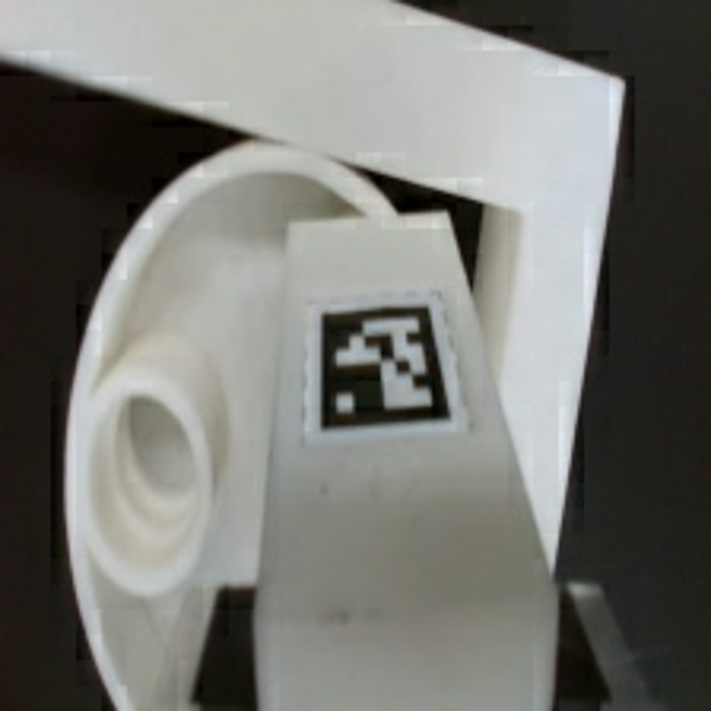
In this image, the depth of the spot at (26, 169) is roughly 13.6 centimetres.
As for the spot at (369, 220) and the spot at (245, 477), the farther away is the spot at (245, 477).
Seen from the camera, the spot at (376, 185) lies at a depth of 13.8 centimetres.
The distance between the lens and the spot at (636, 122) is 14.4 centimetres.
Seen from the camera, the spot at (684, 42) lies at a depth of 14.2 centimetres.
